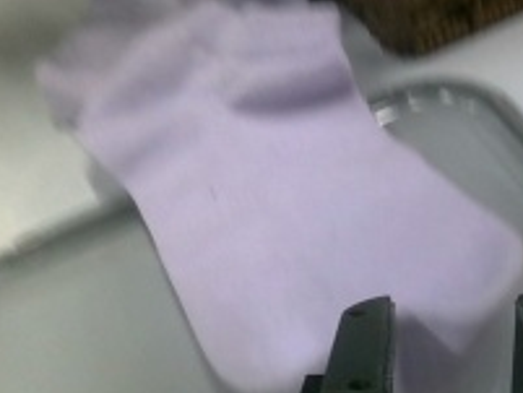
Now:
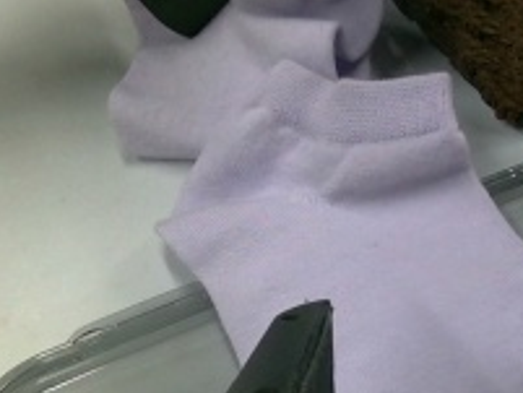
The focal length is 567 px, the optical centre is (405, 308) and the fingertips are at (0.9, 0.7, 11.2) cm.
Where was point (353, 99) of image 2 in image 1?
[250, 23]
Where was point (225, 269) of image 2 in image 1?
[144, 176]
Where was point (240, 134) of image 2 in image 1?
[147, 45]
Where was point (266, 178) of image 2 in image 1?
[173, 88]
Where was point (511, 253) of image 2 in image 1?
[399, 163]
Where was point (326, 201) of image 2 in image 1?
[230, 113]
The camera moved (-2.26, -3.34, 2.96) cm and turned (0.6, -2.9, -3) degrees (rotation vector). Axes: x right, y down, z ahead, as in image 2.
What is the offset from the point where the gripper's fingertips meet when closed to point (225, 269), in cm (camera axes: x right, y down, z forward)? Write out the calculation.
Match in image 1: (144, 176)
Lens distortion: small
Without the rotation = (144, 176) rotated by (-0.6, 2.9, 3) degrees = (185, 173)
Disparity in y = 173 - 269 = -96 px
Pixels from centre = 173 - 308 = -135 px
Depth = (focal length × move down - pixels from centre × move ahead) / disparity = (567 × (-3.34) - (-135) × 2.96) / (-96) = (-1893.78 - (-399.6)) / (-96) = -1494.18 / (-96) = 15.6 cm
Right of the camera = (x - centre x) × depth / focal length = (225 - 405) × 15.6 / 567 = -5.0 cm
Down from the camera = (y - centre y) × depth / focal length = (269 - 308) × 15.6 / 567 = -1.1 cm
Offset = (right, down, depth) - fingertips = (-5.0, -1.1, 15.6) - (0.9, 0.7, 11.2) = (-5.9, -1.8, 4.4) cm
Between the fingers? no
